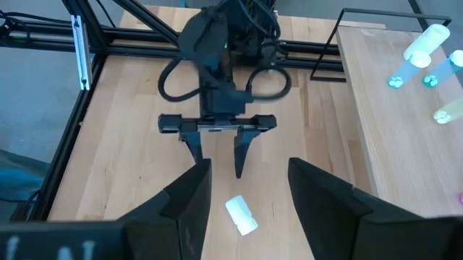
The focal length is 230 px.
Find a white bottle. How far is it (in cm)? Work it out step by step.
Location: (436, 33)
Endpoints: (418, 36), (433, 51)
Size in the image = √((433 - 418)² + (51 - 36)²) = 21 px
Actual size ≈ 3.3 cm
Depth = focal length · actual size / size in the image = 230 · 3.3 / 21 = 36.1 cm
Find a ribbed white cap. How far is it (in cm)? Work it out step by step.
Location: (420, 58)
Endpoints: (411, 55), (429, 64)
Size in the image = √((429 - 411)² + (64 - 55)²) = 20 px
Actual size ≈ 3.0 cm
Depth = focal length · actual size / size in the image = 230 · 3.0 / 20 = 34.5 cm
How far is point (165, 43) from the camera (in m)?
0.588
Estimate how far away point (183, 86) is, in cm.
54.3
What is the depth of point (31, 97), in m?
1.383
